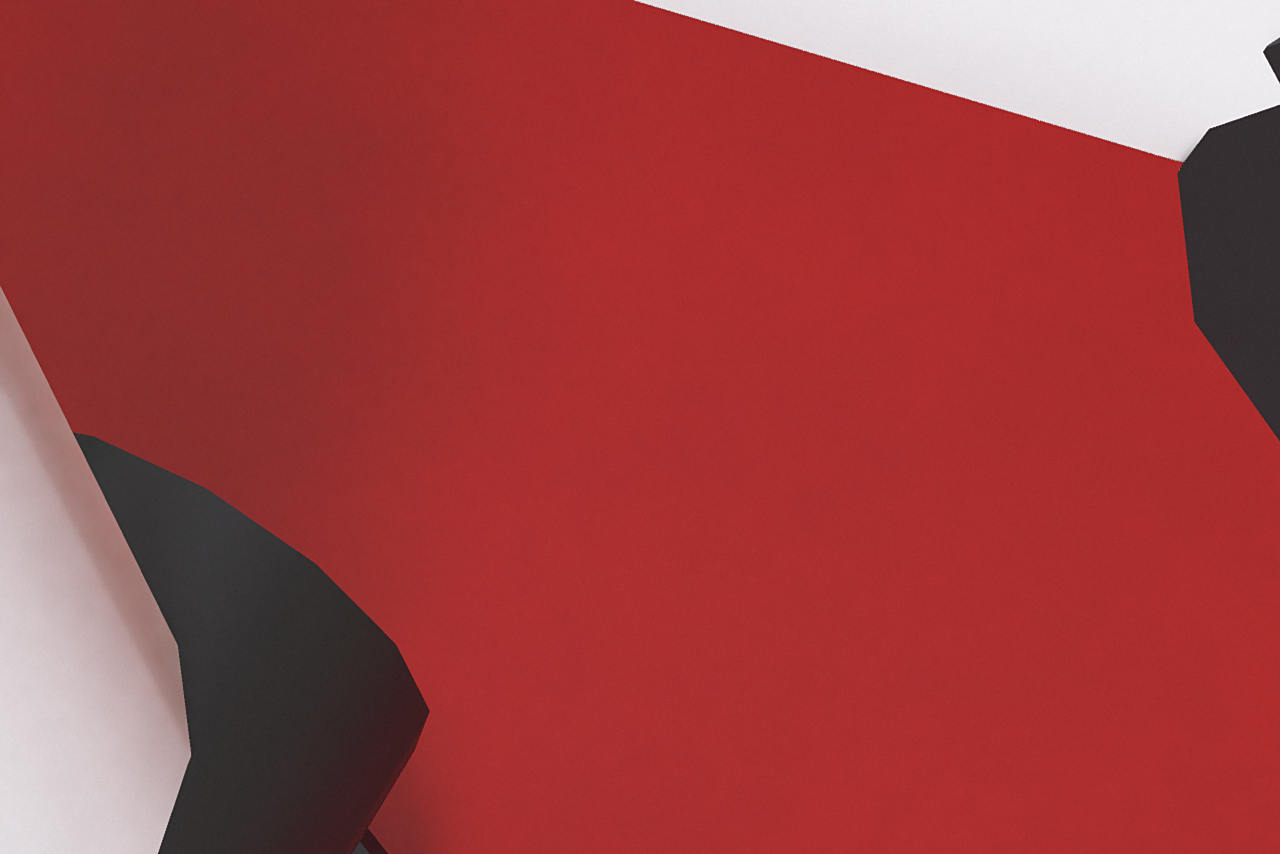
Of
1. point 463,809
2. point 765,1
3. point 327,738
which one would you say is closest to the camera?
point 765,1

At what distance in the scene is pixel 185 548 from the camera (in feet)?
1.846

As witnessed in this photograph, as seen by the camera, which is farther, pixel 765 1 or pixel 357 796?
pixel 357 796

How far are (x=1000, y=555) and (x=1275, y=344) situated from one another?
44.0cm

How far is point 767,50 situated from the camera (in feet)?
2.763

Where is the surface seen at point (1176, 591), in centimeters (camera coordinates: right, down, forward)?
(12.9, 4.0, 76.0)

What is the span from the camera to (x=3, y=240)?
2.663ft

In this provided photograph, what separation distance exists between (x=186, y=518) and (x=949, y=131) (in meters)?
0.324

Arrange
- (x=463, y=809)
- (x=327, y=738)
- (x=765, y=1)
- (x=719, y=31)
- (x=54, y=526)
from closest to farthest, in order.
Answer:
(x=765, y=1)
(x=54, y=526)
(x=327, y=738)
(x=463, y=809)
(x=719, y=31)

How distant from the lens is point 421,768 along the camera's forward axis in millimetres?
737

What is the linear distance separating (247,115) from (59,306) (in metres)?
0.074

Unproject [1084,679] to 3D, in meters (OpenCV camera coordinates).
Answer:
(0.105, 0.060, 0.748)

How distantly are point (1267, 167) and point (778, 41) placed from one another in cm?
4.9

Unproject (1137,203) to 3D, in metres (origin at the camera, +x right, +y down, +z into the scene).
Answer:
(0.129, -0.058, 0.817)

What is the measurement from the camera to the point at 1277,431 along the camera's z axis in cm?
34.0

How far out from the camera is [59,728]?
1.650 feet

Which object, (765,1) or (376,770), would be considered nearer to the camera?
(765,1)

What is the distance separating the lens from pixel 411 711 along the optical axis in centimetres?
59.6

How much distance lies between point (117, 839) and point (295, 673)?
1.97 inches

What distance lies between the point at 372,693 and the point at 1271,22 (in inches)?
12.72

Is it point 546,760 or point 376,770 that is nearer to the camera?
point 376,770

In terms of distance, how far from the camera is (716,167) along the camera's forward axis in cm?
82.3

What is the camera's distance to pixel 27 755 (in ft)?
1.642
